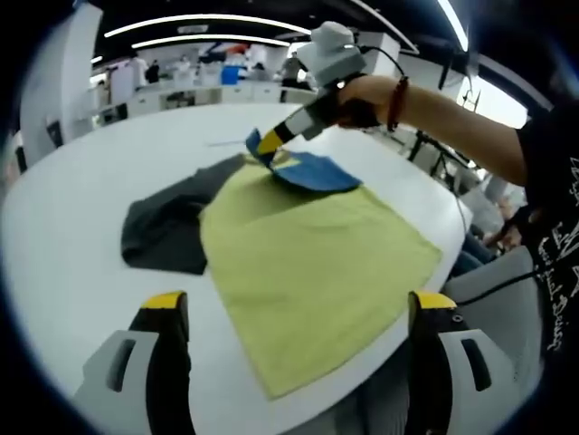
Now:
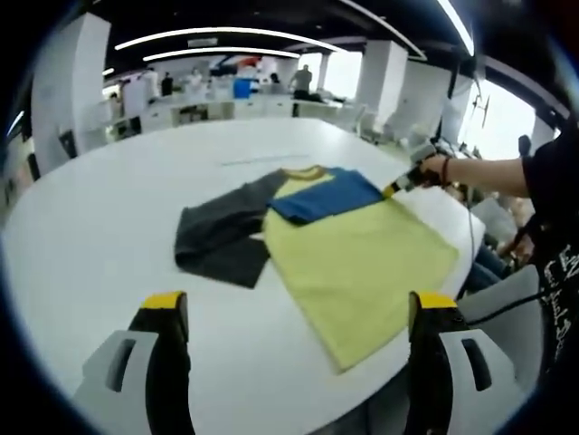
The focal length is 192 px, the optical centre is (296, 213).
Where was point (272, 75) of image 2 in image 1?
[258, 63]
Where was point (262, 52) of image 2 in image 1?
[252, 39]
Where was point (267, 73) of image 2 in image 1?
[255, 61]
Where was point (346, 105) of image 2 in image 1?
hidden
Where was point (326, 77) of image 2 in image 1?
hidden
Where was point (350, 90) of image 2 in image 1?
hidden
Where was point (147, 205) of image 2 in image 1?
[134, 186]
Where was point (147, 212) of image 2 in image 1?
[134, 193]
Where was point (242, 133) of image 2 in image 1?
[229, 117]
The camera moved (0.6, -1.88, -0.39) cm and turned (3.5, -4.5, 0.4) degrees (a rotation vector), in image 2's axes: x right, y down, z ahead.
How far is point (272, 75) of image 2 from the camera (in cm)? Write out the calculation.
In image 1: (258, 63)
Lens distortion: too large to triangulate
Estimated depth: about 385.2 cm
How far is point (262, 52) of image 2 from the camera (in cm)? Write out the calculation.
In image 1: (252, 39)
Lens distortion: too large to triangulate
Estimated depth: about 466.7 cm
